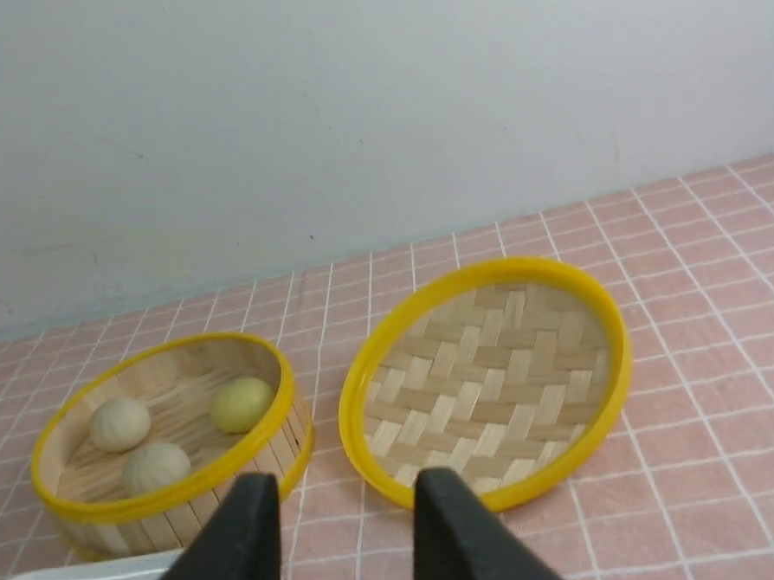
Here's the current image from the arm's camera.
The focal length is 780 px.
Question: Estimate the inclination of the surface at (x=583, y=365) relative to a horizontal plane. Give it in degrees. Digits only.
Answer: 31

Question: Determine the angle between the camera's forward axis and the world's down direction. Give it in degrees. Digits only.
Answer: 62

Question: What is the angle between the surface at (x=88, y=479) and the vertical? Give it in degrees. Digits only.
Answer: 86

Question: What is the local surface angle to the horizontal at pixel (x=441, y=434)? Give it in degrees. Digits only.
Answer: 11

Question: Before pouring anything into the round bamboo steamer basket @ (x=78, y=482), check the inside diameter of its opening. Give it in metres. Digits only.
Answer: 0.220

